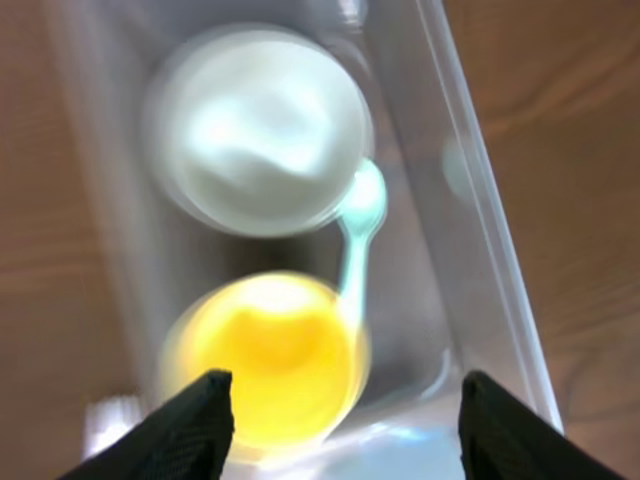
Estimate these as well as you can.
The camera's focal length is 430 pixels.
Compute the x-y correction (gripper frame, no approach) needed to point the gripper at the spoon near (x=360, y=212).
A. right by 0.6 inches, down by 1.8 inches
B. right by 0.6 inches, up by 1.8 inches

A

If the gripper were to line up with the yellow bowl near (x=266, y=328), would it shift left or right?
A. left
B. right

A

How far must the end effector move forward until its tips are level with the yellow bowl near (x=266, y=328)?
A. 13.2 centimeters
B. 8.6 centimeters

B

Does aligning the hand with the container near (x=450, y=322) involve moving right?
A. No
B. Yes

B

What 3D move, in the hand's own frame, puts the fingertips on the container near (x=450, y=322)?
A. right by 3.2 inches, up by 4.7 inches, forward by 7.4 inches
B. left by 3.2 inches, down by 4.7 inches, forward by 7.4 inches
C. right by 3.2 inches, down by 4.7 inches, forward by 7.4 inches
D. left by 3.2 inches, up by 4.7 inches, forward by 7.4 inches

C

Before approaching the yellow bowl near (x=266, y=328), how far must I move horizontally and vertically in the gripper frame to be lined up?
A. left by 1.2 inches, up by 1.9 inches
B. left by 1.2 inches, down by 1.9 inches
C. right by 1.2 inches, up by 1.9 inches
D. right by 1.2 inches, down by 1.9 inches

B

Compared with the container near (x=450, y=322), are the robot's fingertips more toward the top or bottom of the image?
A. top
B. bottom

B

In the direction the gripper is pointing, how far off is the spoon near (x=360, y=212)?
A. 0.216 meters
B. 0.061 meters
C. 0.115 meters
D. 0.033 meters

A

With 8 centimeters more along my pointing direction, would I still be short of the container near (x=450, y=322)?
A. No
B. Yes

B

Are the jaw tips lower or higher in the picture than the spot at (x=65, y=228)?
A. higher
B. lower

B

